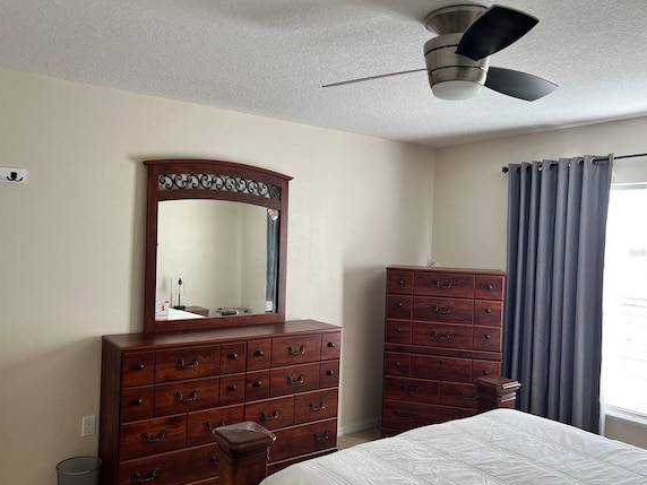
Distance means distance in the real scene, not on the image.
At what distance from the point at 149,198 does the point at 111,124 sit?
50 cm

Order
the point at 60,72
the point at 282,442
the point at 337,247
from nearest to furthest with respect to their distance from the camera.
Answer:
the point at 60,72 < the point at 282,442 < the point at 337,247

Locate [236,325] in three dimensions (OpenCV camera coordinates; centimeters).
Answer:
(-61, 58, 365)

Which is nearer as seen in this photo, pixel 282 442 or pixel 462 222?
pixel 282 442

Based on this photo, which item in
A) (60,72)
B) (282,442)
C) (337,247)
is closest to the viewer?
(60,72)

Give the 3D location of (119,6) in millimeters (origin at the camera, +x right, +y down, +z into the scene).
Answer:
(-802, -928, 2050)

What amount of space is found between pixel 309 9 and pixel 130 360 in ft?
6.66

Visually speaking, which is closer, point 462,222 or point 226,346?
point 226,346

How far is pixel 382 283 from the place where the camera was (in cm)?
462

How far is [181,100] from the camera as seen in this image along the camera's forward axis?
3.41 meters

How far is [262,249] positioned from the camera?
12.7 ft

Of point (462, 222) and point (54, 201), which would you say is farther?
point (462, 222)

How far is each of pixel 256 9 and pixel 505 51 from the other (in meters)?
1.18

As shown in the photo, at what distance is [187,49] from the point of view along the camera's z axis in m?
2.50

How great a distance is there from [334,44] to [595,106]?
195 centimetres

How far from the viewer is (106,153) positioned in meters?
3.19

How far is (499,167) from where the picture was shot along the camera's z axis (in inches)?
176

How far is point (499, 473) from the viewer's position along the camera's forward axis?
77.4 inches

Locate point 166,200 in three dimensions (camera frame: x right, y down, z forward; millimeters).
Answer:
(-1020, -272, 3380)

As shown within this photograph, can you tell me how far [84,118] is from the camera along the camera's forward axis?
3103 mm

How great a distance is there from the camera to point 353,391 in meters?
4.44

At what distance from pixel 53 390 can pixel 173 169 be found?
153 cm

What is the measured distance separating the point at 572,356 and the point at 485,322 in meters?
0.63
